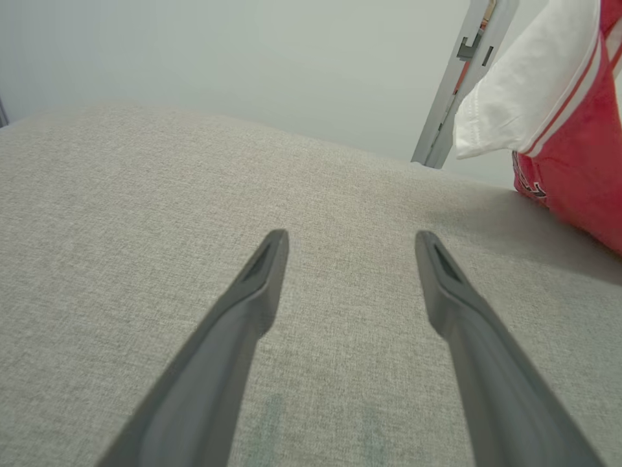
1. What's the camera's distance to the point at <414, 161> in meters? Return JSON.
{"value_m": 0.687}
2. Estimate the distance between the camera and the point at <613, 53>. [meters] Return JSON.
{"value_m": 0.159}
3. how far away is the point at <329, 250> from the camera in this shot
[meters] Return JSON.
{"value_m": 0.236}
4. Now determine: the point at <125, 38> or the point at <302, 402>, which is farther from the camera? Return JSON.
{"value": "point at <125, 38>"}
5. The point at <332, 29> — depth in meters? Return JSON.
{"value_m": 0.559}
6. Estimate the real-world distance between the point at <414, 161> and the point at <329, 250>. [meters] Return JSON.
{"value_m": 0.532}
